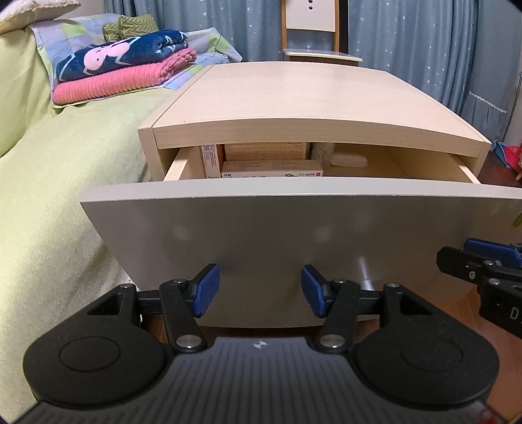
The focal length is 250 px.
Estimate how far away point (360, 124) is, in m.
0.20
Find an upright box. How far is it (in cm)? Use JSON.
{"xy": [210, 160], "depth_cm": 27.6}
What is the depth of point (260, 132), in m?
0.20
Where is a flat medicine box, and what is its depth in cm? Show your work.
Position in the image: (272, 170)
Edge pixels: (221, 169), (321, 167)
Apparent span = √((321 - 221)² + (169 - 167)²) = 100 px
Physical span ≈ 12.3 cm
Depth = focal length · physical span / apparent span = 250 · 12.3 / 100 = 30.8 cm
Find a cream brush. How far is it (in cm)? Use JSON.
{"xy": [347, 160], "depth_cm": 35.1}
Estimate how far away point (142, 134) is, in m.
0.20
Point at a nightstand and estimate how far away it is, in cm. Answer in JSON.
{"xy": [310, 98], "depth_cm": 23.6}
